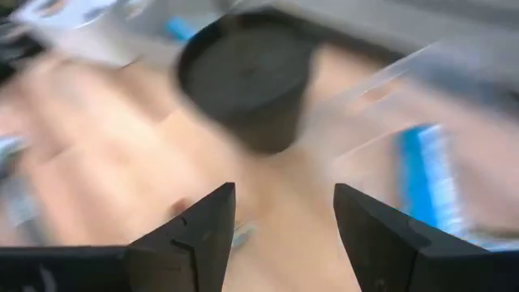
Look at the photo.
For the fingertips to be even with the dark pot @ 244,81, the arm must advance 12.9 cm.
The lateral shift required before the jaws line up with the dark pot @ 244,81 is 2.4 cm left.
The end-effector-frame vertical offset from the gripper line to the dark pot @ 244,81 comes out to 3.0 cm up.
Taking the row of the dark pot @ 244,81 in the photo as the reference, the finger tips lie below it.
